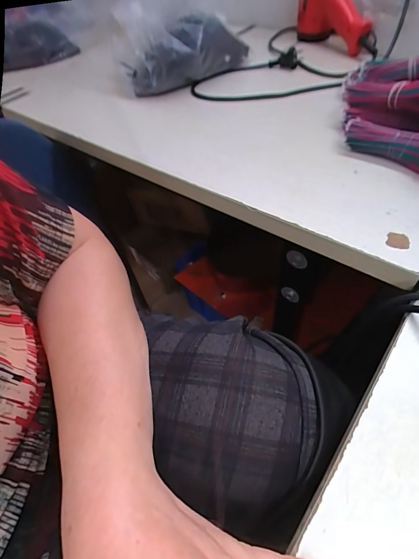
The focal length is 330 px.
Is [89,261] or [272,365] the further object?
[89,261]

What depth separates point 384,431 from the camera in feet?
0.718

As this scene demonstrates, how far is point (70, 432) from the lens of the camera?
195mm

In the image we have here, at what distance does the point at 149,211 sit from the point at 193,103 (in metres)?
0.647

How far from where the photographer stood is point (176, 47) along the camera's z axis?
55.1cm

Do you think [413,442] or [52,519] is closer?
[413,442]

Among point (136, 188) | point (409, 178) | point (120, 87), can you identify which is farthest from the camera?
point (136, 188)

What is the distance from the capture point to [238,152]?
65.6 cm

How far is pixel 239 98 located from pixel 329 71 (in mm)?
178

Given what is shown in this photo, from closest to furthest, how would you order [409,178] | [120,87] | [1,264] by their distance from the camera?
[1,264] < [409,178] < [120,87]

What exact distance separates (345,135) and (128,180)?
0.842 metres

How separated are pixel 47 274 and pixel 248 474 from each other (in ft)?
0.719

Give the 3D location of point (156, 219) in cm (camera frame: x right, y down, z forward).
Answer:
(-19.5, -22.1, 120.7)

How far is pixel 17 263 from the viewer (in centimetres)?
25.2

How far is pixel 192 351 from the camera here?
0.838 feet

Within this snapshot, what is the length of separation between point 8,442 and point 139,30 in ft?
2.189

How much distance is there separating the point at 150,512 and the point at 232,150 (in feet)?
2.013

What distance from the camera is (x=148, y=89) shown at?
577mm

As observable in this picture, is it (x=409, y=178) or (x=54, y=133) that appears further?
(x=54, y=133)

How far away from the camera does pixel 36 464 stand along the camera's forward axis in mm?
273

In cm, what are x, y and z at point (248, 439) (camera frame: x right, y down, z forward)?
(2.6, 10.6, 21.6)

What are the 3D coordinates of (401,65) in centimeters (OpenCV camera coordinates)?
(25.2, -28.1, 42.9)

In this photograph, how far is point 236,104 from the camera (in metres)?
0.545
